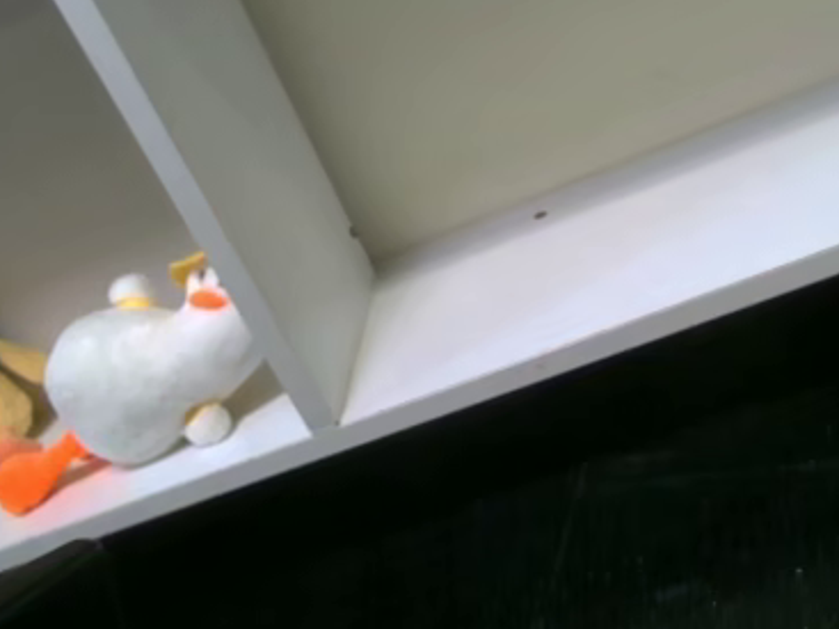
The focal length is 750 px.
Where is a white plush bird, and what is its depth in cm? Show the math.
Position in the image: (149, 362)
Edge pixels: (86, 317), (139, 463)
Size in the image = sqrt((139 - 86)**2 + (463 - 317)**2) = 155 px
Real size ~ 7.4 cm
Distance from the camera = focal length * real size / size in the image = 750 * 7.4 / 155 = 35.8 cm
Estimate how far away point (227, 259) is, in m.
0.29
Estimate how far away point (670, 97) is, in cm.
47.0
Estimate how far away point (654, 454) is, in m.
0.36
